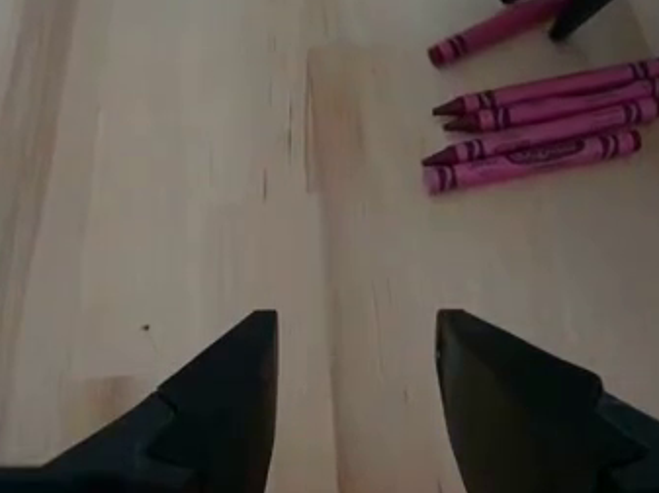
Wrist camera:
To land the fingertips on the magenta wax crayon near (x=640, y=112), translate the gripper 11.5 cm right, 1.6 cm up and 14.5 cm forward.
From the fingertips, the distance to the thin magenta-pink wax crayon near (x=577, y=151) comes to 16.2 cm.
